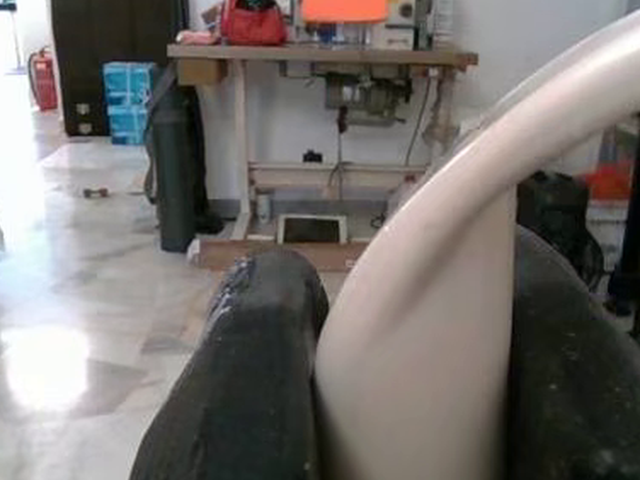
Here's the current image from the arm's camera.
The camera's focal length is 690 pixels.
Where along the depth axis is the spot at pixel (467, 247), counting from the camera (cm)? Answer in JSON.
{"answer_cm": 6.2}
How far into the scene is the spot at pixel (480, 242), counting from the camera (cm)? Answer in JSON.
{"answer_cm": 6.3}
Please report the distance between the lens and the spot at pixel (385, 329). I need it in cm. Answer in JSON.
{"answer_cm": 6.3}
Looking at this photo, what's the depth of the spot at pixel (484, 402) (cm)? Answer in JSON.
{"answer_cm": 6.6}
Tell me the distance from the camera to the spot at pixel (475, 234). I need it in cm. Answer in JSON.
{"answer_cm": 6.2}
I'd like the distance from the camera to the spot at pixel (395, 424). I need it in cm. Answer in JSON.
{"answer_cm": 6.6}
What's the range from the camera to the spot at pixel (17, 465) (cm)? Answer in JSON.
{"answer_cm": 128.1}
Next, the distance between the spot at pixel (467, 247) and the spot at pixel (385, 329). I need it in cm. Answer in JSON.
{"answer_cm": 1.0}
